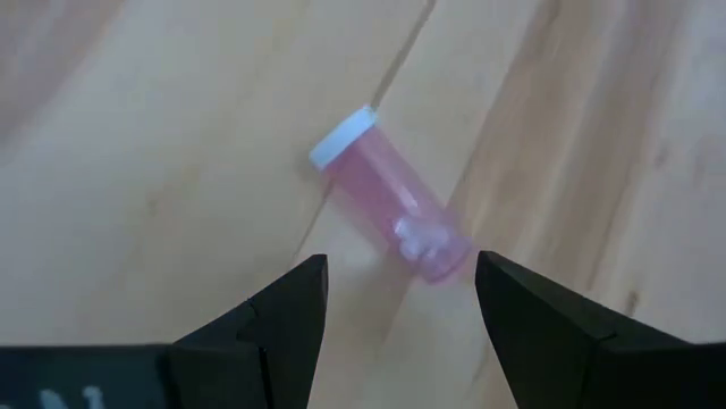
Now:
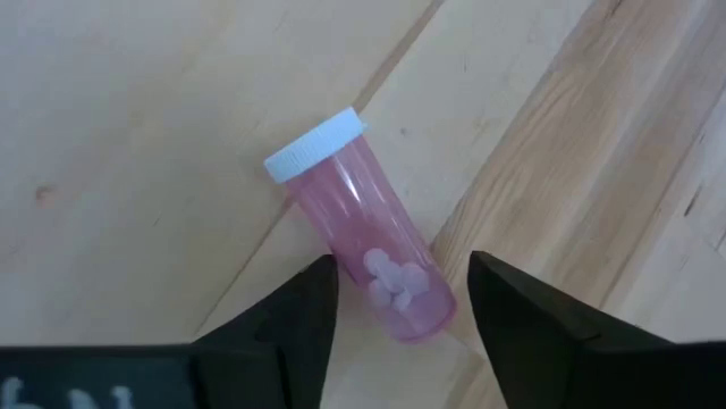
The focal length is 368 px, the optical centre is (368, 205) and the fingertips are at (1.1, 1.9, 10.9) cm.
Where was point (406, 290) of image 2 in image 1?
[431, 244]
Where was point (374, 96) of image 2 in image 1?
[385, 96]
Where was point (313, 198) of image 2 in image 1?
[348, 179]
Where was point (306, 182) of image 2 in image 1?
[341, 166]
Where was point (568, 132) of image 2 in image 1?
[538, 112]
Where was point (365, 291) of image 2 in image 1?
[398, 250]
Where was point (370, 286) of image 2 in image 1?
[401, 246]
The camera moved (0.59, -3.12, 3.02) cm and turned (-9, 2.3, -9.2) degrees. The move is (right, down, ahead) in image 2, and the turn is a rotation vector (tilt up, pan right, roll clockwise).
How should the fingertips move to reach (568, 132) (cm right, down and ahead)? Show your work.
In image 1: (538, 112)
Lens distortion: small
Corrected for the turn = (538, 112) rotated by (9, -2.3, 9.2) degrees = (546, 79)
Parallax in y = 79 - 132 = -53 px
Pixels from centre = 79 - 205 = -126 px
Depth = (focal length * move down - pixels from centre * move ahead) / parallax = (368 * (-3.12) - (-126) * 3.02) / (-53) = (-1148.16 - (-380.52)) / (-53) = -767.64 / (-53) = 14.5 cm
Right of the camera = (x - centre x) * depth / focal length = (568 - 368) * 14.5 / 368 = 7.9 cm
Down from the camera = (y - centre y) * depth / focal length = (132 - 205) * 14.5 / 368 = -2.9 cm
Offset = (right, down, depth) - fingertips = (7.9, -2.9, 14.5) - (1.1, 1.9, 10.9) = (6.8, -4.8, 3.6) cm
If I closed now, would that point be between the fingertips? no
